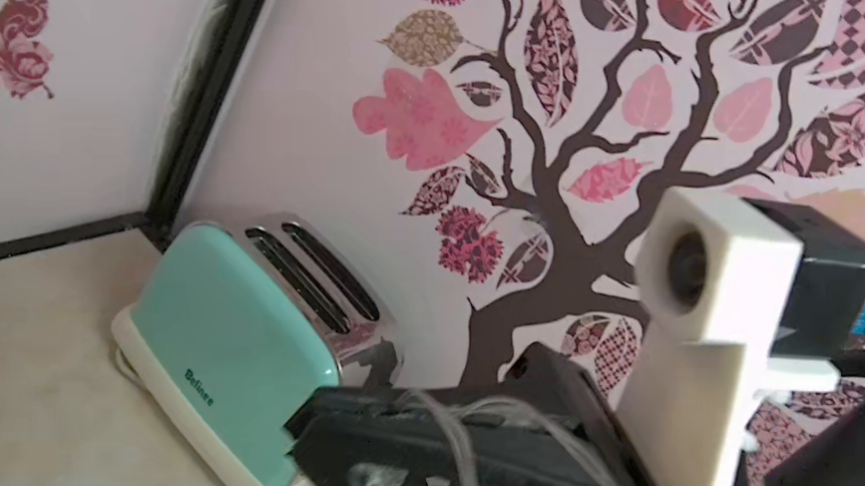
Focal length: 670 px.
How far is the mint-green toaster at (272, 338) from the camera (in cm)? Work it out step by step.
Actual span ≈ 24.0 cm
Endpoints: (172, 421), (352, 272)
Span in the image = √((352 - 172)² + (421 - 272)²) = 234 px
Distance = focal length × actual span / span in the image = 670 × 24.0 / 234 = 68.7 cm
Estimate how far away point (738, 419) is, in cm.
17.3
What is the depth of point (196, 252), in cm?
69.6
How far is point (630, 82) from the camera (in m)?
0.66
